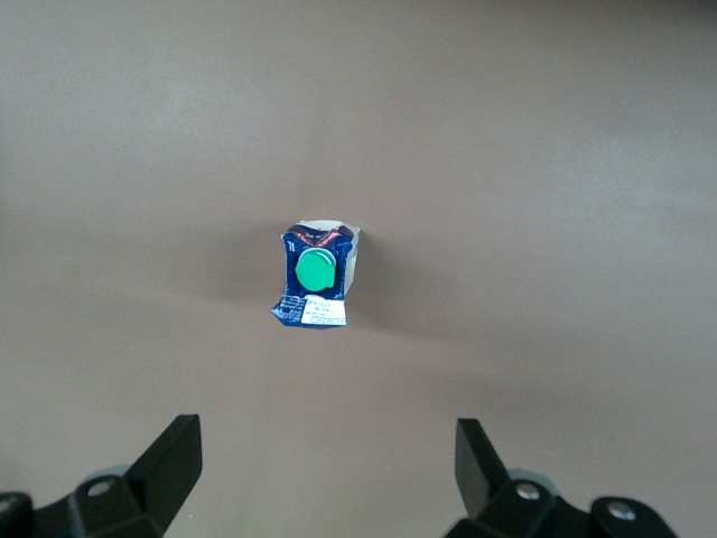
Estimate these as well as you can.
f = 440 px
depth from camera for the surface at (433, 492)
~59.4 centimeters

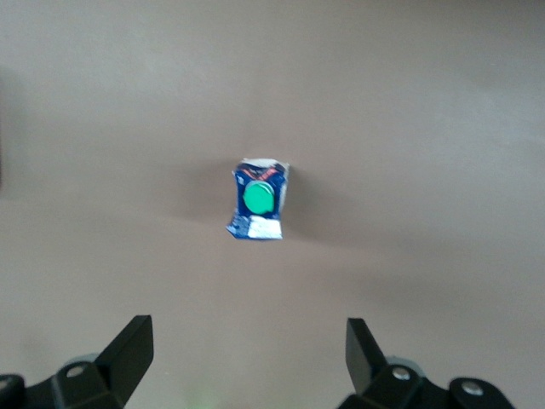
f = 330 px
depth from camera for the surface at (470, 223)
~54.9 centimeters

